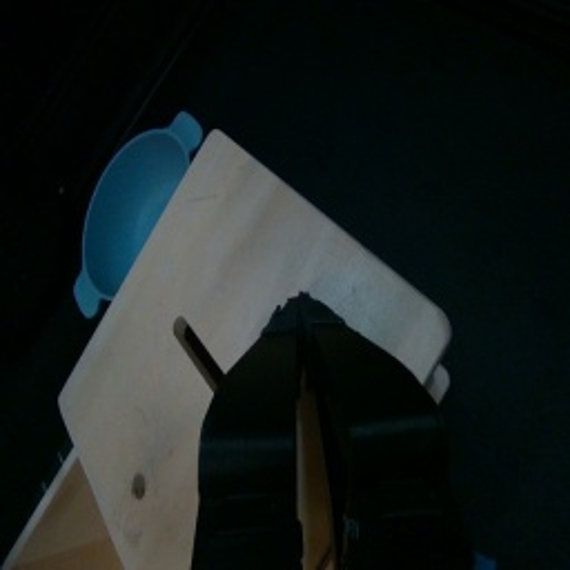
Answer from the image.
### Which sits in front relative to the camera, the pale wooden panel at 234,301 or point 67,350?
the pale wooden panel at 234,301

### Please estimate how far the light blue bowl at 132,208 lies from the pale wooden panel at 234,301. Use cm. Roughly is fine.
around 24 centimeters

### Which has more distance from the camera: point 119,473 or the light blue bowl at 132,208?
the light blue bowl at 132,208

